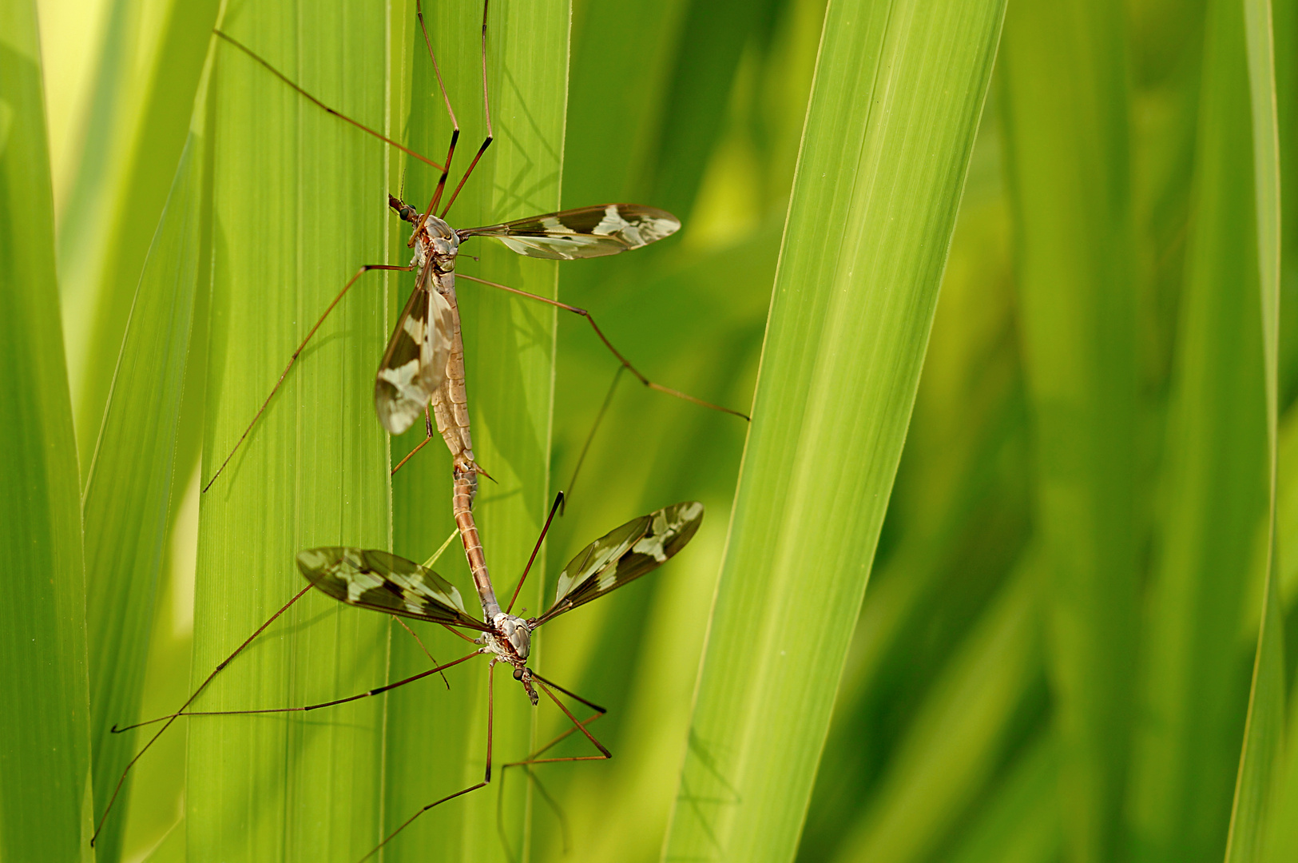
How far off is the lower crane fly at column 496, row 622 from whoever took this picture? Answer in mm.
71 millimetres

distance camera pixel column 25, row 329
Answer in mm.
51 millimetres

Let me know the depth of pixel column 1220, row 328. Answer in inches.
2.6 inches

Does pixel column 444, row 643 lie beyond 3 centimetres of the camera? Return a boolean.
true

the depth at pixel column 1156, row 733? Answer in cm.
7.0 centimetres

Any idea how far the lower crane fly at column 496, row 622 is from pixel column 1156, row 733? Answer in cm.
5.7 centimetres

